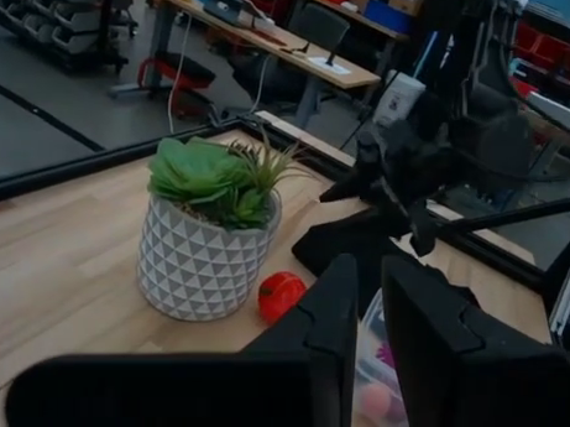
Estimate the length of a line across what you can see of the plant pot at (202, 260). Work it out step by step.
Real span ≈ 12.4 cm
Edge pixels: (140, 257), (265, 257)
Span in pixels = 265 − 140 = 125 px
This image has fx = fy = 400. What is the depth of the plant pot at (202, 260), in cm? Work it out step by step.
Depth = focal length × real span / span in pixels = 400 × 12.4 / 125 = 39.7 cm
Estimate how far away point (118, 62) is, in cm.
311.3
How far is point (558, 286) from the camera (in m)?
0.772
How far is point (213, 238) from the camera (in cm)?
36.9
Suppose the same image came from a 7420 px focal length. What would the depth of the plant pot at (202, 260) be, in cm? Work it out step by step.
Depth = focal length × real span / span in pixels = 7420 × 12.4 / 125 = 736.1 cm
